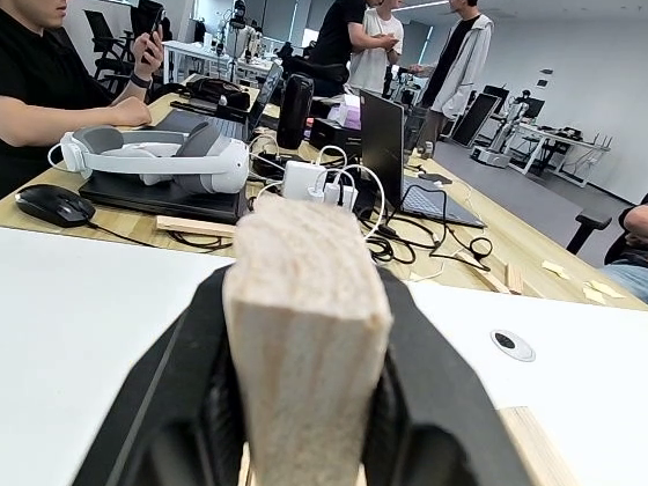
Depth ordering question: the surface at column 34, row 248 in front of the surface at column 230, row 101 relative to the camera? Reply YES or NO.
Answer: YES
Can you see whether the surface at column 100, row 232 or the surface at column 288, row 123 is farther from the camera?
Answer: the surface at column 288, row 123
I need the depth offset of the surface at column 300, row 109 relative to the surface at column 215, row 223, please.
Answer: 55.4 cm
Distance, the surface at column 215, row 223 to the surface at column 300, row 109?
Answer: 68.4 cm
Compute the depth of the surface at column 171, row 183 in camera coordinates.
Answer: 61.6 cm
